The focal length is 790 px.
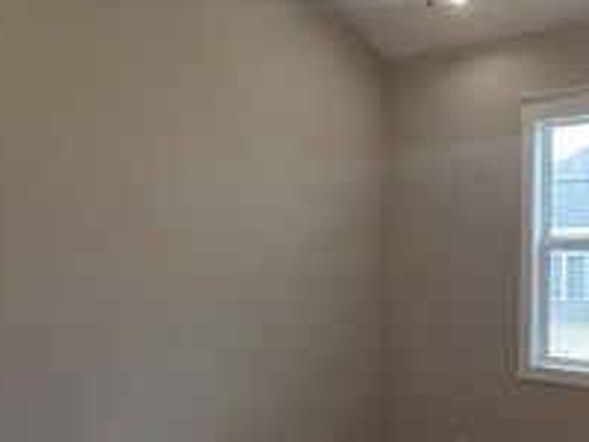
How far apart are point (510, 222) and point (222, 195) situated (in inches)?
62.5

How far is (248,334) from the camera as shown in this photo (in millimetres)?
4618

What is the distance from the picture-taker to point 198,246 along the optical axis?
175 inches

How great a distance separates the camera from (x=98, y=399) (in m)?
4.13

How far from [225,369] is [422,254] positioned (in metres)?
1.34

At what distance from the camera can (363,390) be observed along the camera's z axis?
5.12 meters

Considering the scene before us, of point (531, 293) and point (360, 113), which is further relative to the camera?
point (360, 113)

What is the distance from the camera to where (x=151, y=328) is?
14.1ft

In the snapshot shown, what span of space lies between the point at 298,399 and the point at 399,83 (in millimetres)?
2047

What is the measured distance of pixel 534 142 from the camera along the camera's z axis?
14.2 feet

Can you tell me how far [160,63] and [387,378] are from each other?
7.67 feet

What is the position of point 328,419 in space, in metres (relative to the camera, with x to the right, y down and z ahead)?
(0.24, 1.20, 4.95)

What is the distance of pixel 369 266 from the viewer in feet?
16.9

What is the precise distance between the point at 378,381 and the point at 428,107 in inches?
70.4

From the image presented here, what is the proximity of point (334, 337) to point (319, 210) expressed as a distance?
78cm

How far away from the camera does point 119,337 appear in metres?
4.20

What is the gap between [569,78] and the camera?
414cm

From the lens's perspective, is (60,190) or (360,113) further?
(360,113)

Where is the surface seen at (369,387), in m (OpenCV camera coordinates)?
(0.51, 1.06, 5.15)

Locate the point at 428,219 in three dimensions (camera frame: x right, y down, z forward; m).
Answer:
(0.85, -0.01, 4.93)
